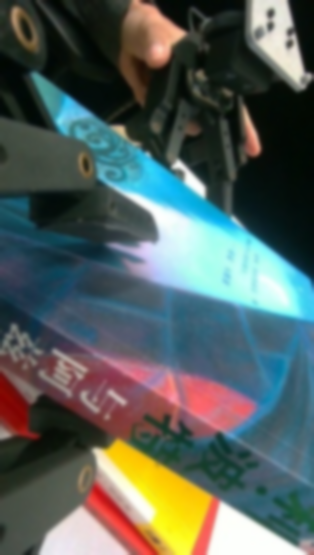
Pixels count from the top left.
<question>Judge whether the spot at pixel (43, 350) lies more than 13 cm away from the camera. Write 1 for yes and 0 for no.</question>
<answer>0</answer>
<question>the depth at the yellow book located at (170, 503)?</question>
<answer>11.4 cm</answer>
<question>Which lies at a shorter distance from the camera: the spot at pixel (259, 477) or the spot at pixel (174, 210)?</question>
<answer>The spot at pixel (259, 477)</answer>
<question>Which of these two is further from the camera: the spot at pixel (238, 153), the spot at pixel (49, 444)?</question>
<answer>The spot at pixel (238, 153)</answer>
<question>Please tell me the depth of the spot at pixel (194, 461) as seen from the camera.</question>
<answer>7.8 cm</answer>
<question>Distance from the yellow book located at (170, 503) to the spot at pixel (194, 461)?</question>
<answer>5.5 cm</answer>
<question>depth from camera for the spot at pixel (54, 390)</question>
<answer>8.4 cm</answer>
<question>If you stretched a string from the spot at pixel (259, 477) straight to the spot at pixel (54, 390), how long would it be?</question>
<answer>6.1 cm</answer>
